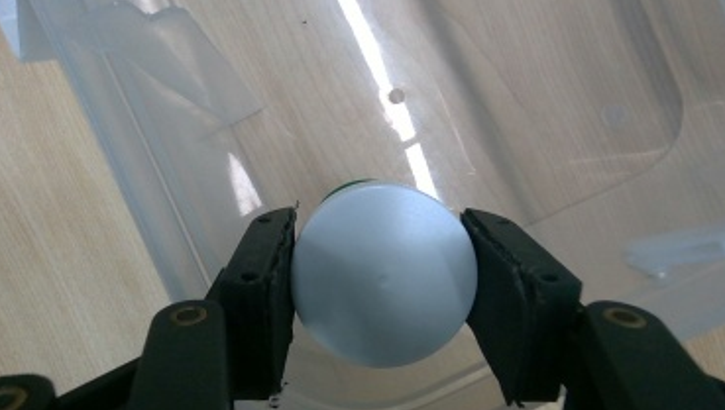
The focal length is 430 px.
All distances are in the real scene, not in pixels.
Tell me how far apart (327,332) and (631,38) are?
0.604 feet

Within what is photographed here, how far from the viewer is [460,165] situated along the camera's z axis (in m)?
0.183

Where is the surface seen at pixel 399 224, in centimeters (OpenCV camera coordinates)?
(0.7, 0.4, 8.7)

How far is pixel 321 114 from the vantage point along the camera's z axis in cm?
18.0

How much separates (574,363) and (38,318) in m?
0.204

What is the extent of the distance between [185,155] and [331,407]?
4.86 inches

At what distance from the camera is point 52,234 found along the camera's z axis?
6.86 inches

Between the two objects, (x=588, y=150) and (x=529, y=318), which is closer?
(x=529, y=318)

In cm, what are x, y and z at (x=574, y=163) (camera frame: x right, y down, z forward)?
(9.0, -1.7, 18.6)

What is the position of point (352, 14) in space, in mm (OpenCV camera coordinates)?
(-4, -80, 180)

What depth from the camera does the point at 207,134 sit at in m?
0.177

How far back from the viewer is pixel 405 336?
8.6 centimetres

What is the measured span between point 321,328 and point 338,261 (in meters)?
0.015

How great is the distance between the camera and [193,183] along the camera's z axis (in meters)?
0.177

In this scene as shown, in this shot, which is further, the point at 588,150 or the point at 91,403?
the point at 588,150

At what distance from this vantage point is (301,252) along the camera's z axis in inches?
3.45

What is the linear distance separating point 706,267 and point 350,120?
0.164 metres

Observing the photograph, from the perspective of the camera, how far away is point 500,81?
18.4 cm

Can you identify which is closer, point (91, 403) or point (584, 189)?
point (91, 403)

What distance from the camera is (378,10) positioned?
18.0cm

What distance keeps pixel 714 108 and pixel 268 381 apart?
0.214 meters
